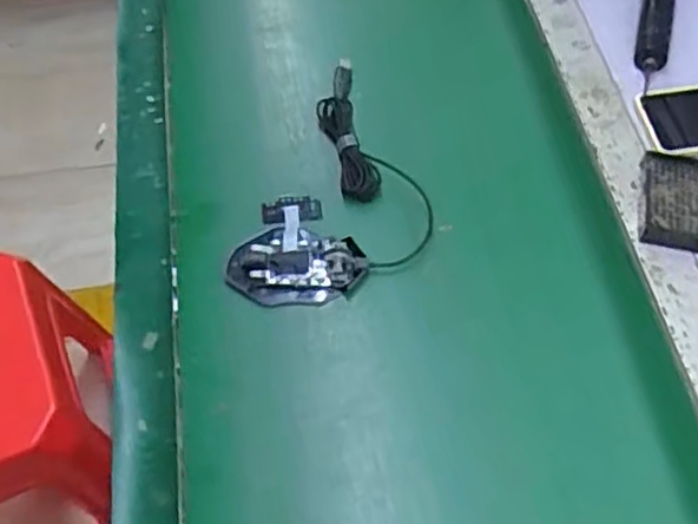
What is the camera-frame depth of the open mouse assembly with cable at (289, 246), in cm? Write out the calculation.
Edges: (349, 63), (226, 283)
Physical size parallel to the image plane ≈ 23.2 cm
Size in the image = √((349 − 226)² + (283 − 63)²) = 252 px
Focal length ≈ 780 px
Depth = focal length × physical size ÷ size in the image = 780 × 23.2 ÷ 252 = 71.8 cm
